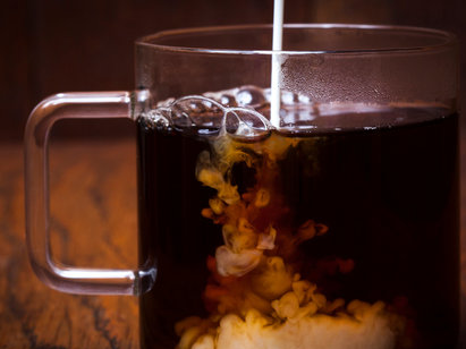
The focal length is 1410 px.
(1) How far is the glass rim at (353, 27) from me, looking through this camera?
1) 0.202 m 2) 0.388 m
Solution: 2) 0.388 m
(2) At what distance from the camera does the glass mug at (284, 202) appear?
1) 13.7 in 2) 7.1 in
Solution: 1) 13.7 in
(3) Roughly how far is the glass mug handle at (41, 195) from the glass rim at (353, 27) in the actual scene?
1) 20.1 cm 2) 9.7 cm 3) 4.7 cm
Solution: 2) 9.7 cm
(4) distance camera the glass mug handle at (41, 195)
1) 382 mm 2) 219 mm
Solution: 1) 382 mm
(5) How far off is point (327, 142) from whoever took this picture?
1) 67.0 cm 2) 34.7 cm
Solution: 2) 34.7 cm
